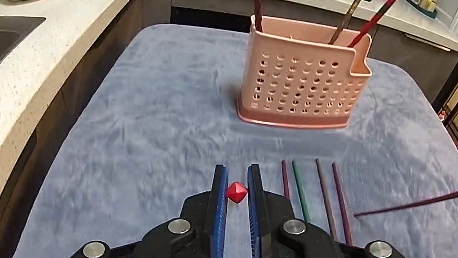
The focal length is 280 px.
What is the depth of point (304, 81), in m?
0.370
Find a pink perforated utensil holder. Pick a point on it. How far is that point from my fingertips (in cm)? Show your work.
Where the fingertips would meet: at (236, 172), depth: about 13.1 cm
Pink perforated utensil holder: at (302, 73), depth: about 36.1 cm
Ahead = object depth - fingertip depth = 36.1 - 13.1 = 23.0 cm
Right of the fingertips: about 8.7 cm
Down from the fingertips: about -6.9 cm
Straight-line distance = sqrt(ahead^2 + right^2 + down^2) = sqrt(23.0^2 + 8.7^2 + (-6.9)^2) = 25.5 cm
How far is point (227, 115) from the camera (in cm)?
42.0
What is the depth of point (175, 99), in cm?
43.0
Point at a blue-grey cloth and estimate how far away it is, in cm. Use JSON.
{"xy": [155, 123], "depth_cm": 38.5}
